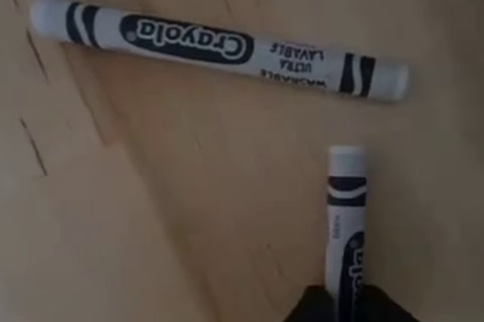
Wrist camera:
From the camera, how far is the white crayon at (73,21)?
The camera is separated from the white crayon at (73,21) by 8.9 cm.
